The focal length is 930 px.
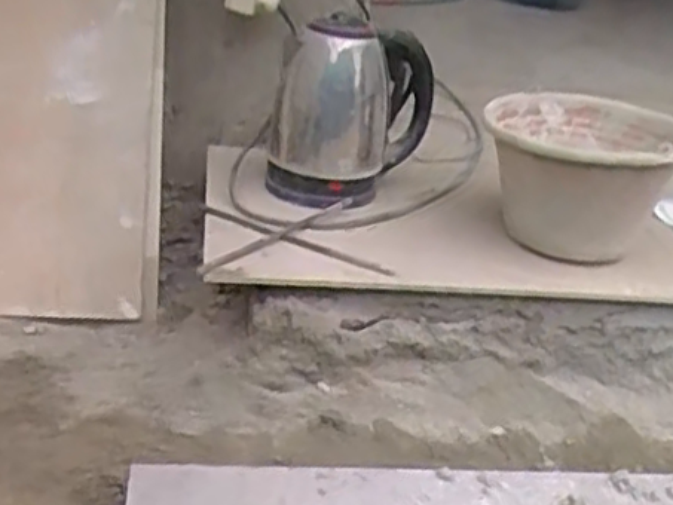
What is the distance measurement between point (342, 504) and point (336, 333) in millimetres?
250

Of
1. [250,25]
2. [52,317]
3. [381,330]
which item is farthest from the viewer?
[250,25]

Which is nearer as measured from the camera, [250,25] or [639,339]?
[639,339]

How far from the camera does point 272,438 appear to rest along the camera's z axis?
3.321 feet

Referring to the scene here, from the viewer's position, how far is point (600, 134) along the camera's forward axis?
4.173 feet

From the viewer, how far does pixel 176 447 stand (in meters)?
0.981

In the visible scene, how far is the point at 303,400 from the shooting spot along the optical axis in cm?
105.4

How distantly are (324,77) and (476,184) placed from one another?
0.925ft

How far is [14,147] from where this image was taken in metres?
1.112

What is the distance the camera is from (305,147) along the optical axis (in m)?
1.245

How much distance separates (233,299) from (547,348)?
1.289ft

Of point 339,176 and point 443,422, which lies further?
point 339,176

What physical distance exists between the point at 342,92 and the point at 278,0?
232 mm

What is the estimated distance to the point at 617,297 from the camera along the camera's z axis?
3.605ft

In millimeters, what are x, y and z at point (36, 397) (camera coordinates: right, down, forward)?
(-333, 161, 1033)

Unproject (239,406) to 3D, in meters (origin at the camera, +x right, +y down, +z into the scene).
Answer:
(-0.106, 0.169, 1.021)

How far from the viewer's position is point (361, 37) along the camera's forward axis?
3.909 feet

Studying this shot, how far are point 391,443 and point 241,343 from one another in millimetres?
201

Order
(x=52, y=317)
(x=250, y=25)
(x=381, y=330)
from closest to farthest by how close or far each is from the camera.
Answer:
1. (x=381, y=330)
2. (x=52, y=317)
3. (x=250, y=25)

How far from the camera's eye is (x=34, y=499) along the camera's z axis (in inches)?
35.06

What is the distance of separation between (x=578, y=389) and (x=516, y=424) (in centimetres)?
11.3

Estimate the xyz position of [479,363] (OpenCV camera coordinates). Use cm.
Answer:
(16.8, 13.0, 109.8)

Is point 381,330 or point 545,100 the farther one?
point 545,100
